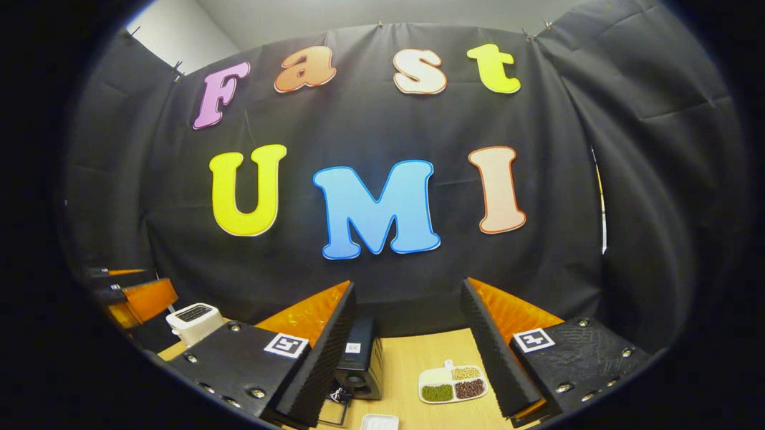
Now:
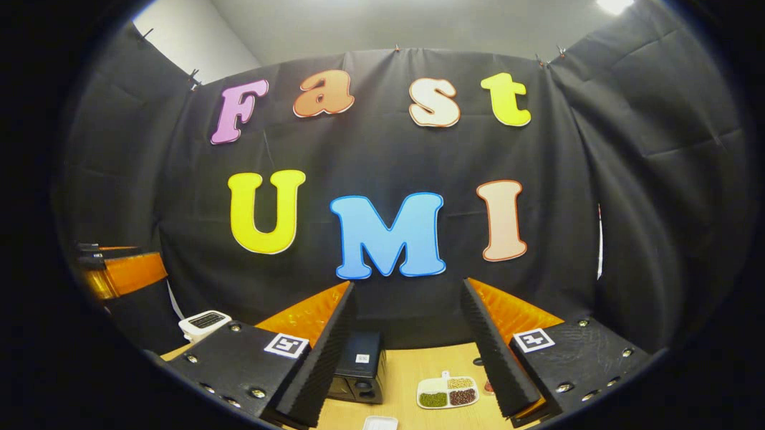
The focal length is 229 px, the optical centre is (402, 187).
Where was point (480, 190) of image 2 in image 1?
[472, 157]
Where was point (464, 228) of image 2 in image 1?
[458, 198]
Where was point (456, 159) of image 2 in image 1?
[445, 126]
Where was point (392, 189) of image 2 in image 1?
[379, 158]
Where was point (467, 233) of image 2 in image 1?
[461, 203]
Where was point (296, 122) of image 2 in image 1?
[277, 98]
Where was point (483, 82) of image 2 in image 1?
[469, 52]
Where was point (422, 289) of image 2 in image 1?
[417, 266]
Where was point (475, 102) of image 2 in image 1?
[462, 70]
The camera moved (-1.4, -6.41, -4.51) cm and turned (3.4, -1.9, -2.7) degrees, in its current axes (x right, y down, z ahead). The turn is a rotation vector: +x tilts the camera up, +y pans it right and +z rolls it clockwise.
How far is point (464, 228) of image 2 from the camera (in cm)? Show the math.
Match in image 1: (458, 198)
Lens distortion: too large to triangulate
Depth by eye ≈ 69.6 cm
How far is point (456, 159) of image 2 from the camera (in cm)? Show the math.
Match in image 1: (445, 126)
Lens distortion: too large to triangulate
Depth by eye ≈ 73.5 cm
